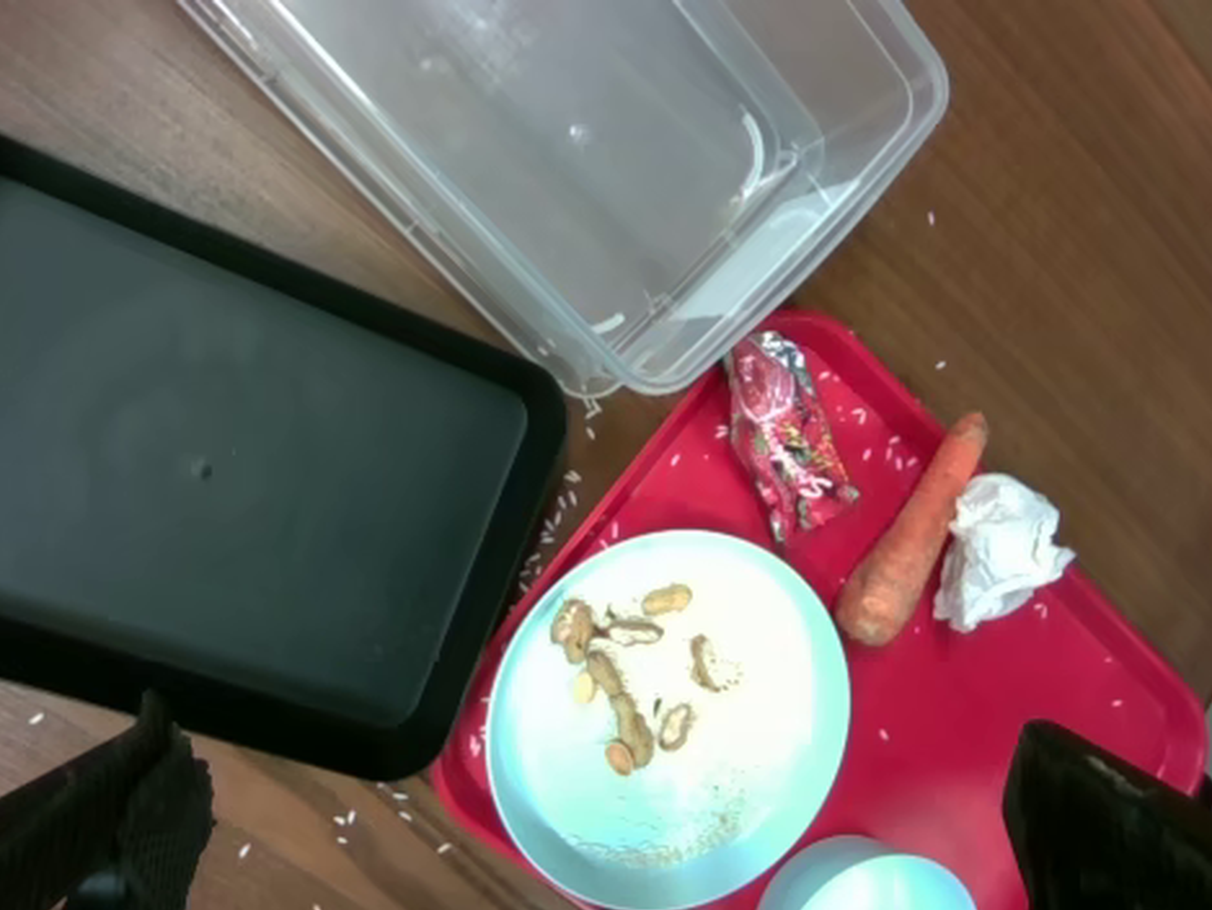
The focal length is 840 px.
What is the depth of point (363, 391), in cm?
36.9
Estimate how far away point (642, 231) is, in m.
0.40
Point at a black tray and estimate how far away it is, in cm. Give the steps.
Pixel: (171, 476)
Edge pixels: (55, 688), (234, 239)
Apparent size = √((234 - 55)² + (688 - 239)²) = 483 px
Real size ≈ 19.4 cm
Distance from the camera = focal length · real size / apparent size = 840 · 19.4 / 483 = 33.7 cm
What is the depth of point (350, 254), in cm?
36.7
